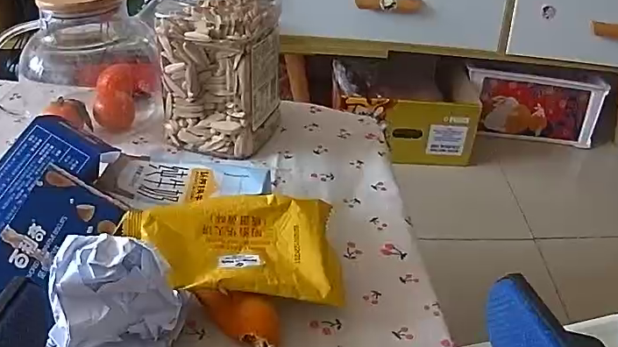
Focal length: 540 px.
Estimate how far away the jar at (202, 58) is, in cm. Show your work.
Real span ~ 9.6 cm
Opposite edges: (159, 58), (278, 58)
Span in pixels = 278 - 159 = 119 px
Distance from the camera = focal length * real span / span in pixels = 540 * 9.6 / 119 = 43.6 cm
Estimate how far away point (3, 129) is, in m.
0.47
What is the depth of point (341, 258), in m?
0.35
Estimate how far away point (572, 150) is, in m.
1.05
